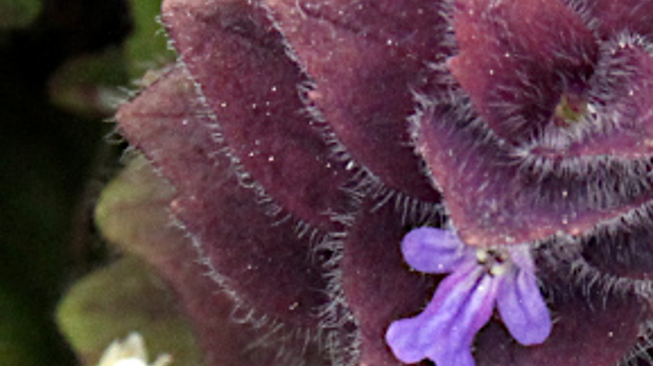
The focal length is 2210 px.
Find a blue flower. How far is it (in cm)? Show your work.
Pixel: (466, 301)
Opposite edges: (389, 344), (532, 265)
Apparent span = √((532 - 389)² + (344 - 265)²) = 163 px
Actual span ≈ 1.2 cm
Depth = focal length × actual span / apparent span = 2210 × 1.2 / 163 = 16.3 cm
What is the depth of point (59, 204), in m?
0.252
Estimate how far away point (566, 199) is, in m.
0.160
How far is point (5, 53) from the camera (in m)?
0.258
